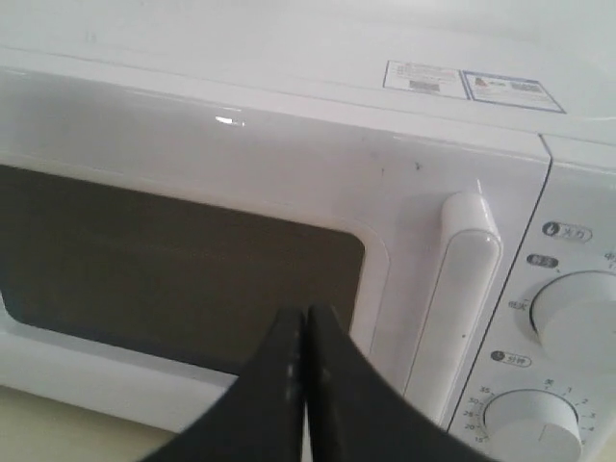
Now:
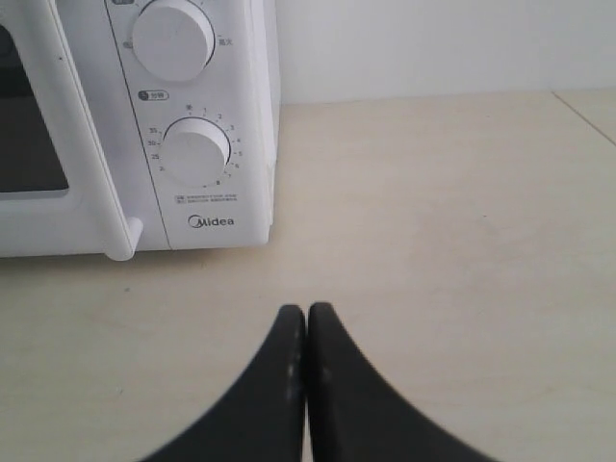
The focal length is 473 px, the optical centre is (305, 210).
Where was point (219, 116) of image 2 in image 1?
[584, 401]
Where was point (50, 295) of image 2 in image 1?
out of view
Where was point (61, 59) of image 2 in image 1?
[463, 336]
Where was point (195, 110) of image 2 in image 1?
[557, 386]
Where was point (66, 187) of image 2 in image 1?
hidden
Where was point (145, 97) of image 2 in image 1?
[499, 358]
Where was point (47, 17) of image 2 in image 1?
[478, 296]
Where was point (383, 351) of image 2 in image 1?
out of view
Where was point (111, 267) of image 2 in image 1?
out of view
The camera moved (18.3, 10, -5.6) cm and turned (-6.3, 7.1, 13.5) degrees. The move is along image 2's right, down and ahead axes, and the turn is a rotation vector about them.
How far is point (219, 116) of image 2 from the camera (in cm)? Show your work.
In image 1: (584, 401)
Lens distortion: small
With the camera's turn undone = (584, 401) rotated by (6.3, -7.1, -13.5) degrees = (531, 277)
Shift in x = 531 - 219 = 312 px
Pixels from centre = 531 - 305 = 226 px
Depth = (focal length * move right - pixels from centre * move ahead) / shift = (473 * 18.3 - 226 * (-5.6)) / 312 = (8655.9 - (-1265.6)) / 312 = 9921.5 / 312 = 31.8 cm
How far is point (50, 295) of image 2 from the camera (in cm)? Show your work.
In image 1: out of view, so can't triangulate
Depth by eye ~ 37.7 cm
